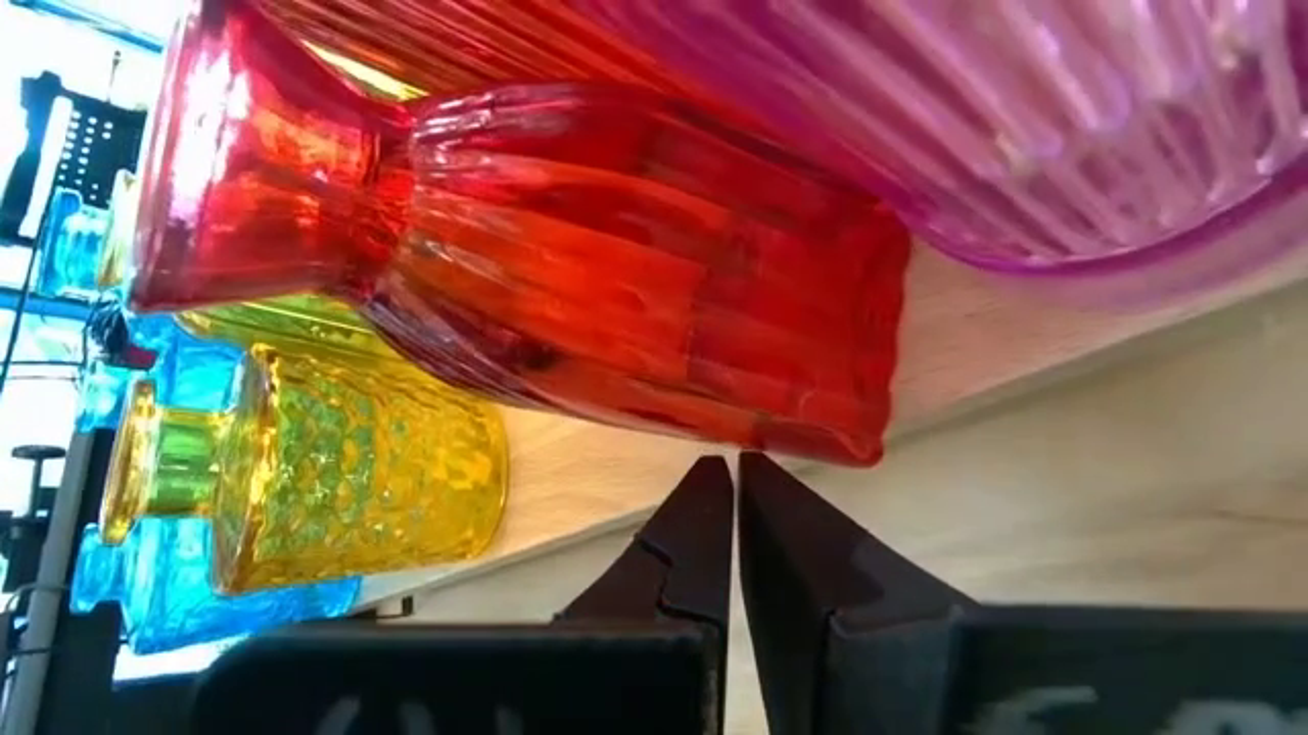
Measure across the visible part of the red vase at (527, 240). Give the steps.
True size ≈ 5.0 cm
Opposite edges: (492, 394), (563, 84)
Size in the image = sqrt((563 - 492)^2 + (394 - 84)^2) = 318 px
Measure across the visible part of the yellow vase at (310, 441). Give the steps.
True size ≈ 6.5 cm
Opposite edges: (294, 582), (321, 354)
Size in the image = sqrt((321 - 294)^2 + (582 - 354)^2) = 230 px
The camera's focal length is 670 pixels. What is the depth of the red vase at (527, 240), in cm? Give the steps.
Distance = focal length * true size / size in the image = 670 * 5.0 / 318 = 10.5 cm
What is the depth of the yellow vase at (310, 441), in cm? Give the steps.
Distance = focal length * true size / size in the image = 670 * 6.5 / 230 = 18.9 cm
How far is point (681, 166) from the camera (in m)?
0.106
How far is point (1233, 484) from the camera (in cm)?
11.9
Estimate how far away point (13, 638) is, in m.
0.572
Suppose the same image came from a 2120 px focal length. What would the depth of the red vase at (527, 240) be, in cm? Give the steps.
Distance = focal length * true size / size in the image = 2120 * 5.0 / 318 = 33.3 cm
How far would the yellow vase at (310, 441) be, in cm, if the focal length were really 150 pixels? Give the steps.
Distance = focal length * true size / size in the image = 150 * 6.5 / 230 = 4.2 cm
